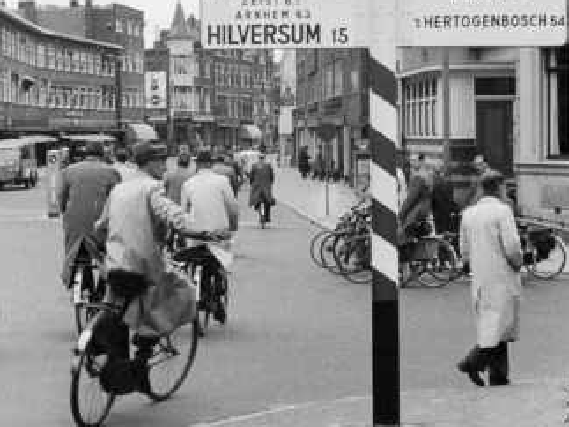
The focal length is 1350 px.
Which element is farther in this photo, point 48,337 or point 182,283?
point 48,337

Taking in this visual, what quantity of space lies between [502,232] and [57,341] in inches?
191

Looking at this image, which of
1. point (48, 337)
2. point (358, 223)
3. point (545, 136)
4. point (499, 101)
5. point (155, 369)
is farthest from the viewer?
point (499, 101)

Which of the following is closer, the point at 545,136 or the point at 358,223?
the point at 358,223

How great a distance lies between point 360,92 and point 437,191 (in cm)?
3629

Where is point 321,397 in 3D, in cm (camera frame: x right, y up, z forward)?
(27, -135, 995)

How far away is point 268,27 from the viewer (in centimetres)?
800

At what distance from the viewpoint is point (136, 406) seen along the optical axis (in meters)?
9.46

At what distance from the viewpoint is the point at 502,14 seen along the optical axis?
7.96 m

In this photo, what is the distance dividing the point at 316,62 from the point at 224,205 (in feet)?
207

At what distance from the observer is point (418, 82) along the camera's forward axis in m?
40.5

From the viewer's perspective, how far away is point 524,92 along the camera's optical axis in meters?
28.1

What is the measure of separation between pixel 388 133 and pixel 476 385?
278 centimetres

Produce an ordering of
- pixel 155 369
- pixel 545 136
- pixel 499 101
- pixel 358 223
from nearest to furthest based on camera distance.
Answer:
1. pixel 155 369
2. pixel 358 223
3. pixel 545 136
4. pixel 499 101

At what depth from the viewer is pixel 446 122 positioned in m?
27.0

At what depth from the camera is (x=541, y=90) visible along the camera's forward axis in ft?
91.1

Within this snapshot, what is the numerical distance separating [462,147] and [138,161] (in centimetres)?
2469

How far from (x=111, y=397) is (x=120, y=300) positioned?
67 centimetres

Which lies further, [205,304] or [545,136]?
[545,136]

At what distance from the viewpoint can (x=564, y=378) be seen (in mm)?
10228

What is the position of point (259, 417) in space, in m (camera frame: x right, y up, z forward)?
(-0.16, -1.30, 8.65)

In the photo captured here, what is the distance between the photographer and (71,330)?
1346 centimetres

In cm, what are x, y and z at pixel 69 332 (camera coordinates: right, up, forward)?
(-214, -118, 1334)
